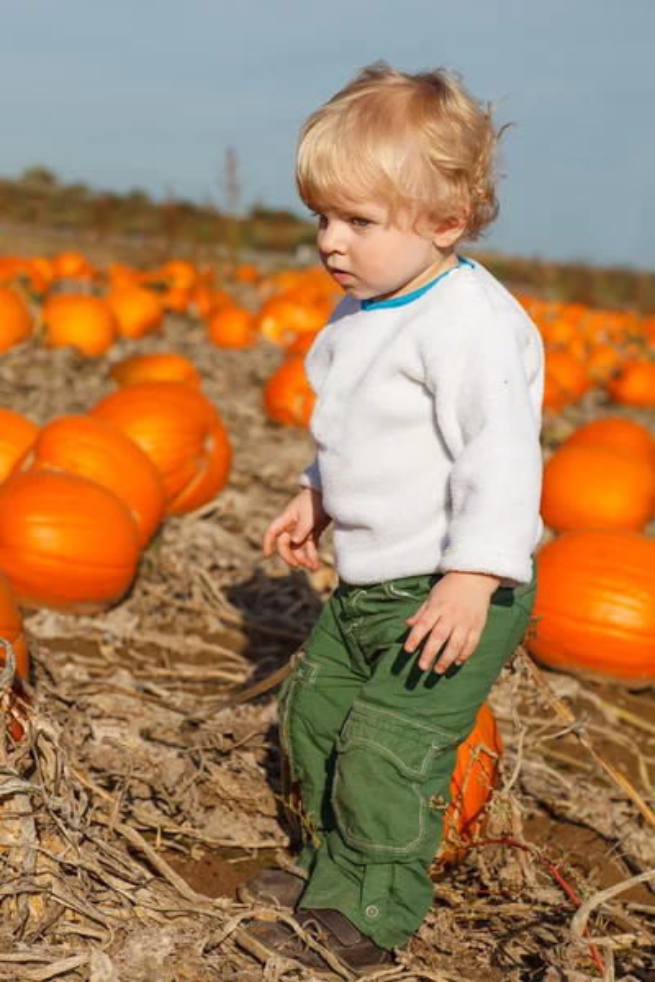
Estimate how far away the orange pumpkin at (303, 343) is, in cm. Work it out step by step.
Endpoints: (286, 355), (318, 331)
Real size ~ 31.6 cm
Apparent size = sqrt((318 - 286)**2 + (355 - 331)**2) = 40 px
Focal length ~ 1170 px
Distance from the camera = focal length * real size / apparent size = 1170 * 31.6 / 40 = 924.3 cm
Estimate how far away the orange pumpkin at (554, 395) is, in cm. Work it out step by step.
Endpoints: (552, 375), (549, 413)
Real size ~ 31.7 cm
Apparent size = sqrt((552 - 549)**2 + (413 - 375)**2) = 38 px
Distance from the camera = focal length * real size / apparent size = 1170 * 31.7 / 38 = 976.0 cm
